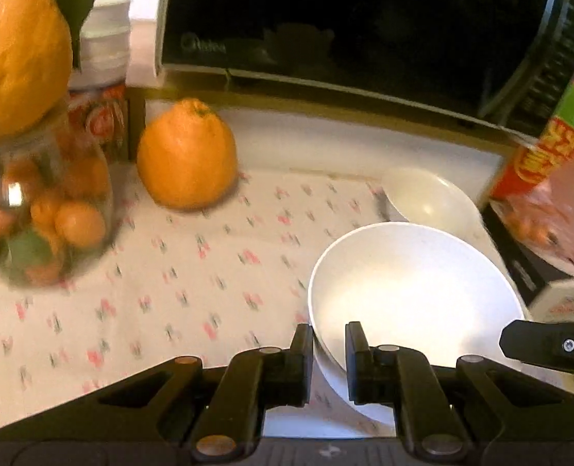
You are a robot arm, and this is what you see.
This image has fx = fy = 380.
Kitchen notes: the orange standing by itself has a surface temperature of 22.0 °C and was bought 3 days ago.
Depth to the point at <568, 248>, please. Reply in plain English.
The depth is 54.5 centimetres.
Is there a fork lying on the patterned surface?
No, there's no fork.
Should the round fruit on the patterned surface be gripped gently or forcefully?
Gently
How far does the large orange at <187, 162> lie from the point of view of this shot? Reply in plain English.
The large orange at <187, 162> sits about 31.2 centimetres away.
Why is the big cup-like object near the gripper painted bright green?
It's white, not green.
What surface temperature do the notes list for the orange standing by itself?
The notes list its surface temperature as 22.0 °C.
From this vantage point, how far off is the point at <413, 290>? Reply in plain English.
I'd estimate 20.1 centimetres.
Checking: how far is the point at <413, 290> from the point at <568, 248>? Reply in plain English.
It's about 54.6 centimetres.
